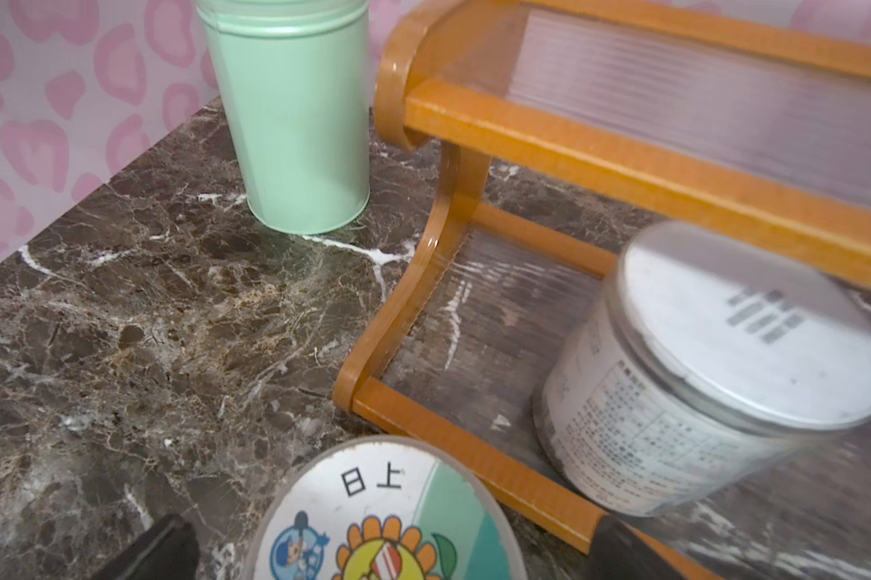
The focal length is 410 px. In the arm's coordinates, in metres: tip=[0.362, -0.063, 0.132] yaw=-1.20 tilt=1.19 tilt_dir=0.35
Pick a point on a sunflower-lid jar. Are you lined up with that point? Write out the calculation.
Sunflower-lid jar: at (379, 579)
Where the gripper would land if it went straight down: (382, 564)
Gap right in the image ≈ -0.001 m
Gap up in the image ≈ -0.004 m
Image right, in the arm's axes = (cos(yaw), sin(yaw)) = (cos(-1.20), sin(-1.20)) = (0.362, -0.932)
Image up, in the arm's axes = (-sin(yaw), cos(yaw)) = (0.932, 0.362)
Move = gap right × image right + gap up × image up = -0.001 × (0.362, -0.932) + (-0.004) × (0.932, 0.362) = (-0.004, -0.001) m
Target = tip + move = (0.362, -0.063) + (-0.004, -0.001) = (0.358, -0.064) m
Distance to move = √((-0.004)² + (-0.001)²) = 0.004 m
Lined up (within 0.02 m)? 0.004 < 0.02, so yes
